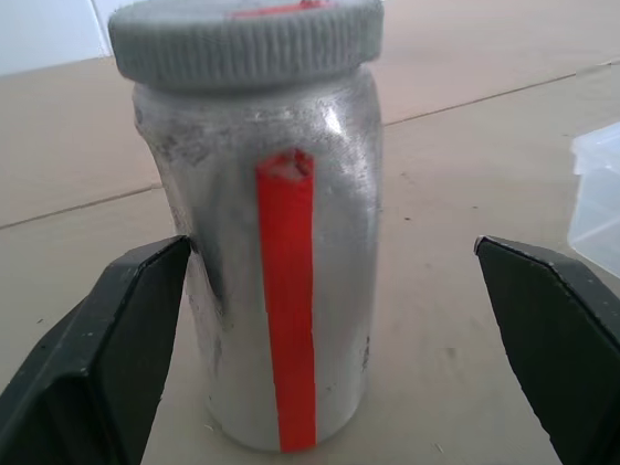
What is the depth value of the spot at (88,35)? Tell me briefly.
The spot at (88,35) sits 50.5 centimeters from the camera.
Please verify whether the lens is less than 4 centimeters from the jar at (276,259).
No.
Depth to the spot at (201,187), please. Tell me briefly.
In camera coordinates, the spot at (201,187) has a depth of 7.8 centimeters.
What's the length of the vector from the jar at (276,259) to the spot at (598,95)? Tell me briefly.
The Euclidean distance from the jar at (276,259) to the spot at (598,95) measures 29.7 centimeters.
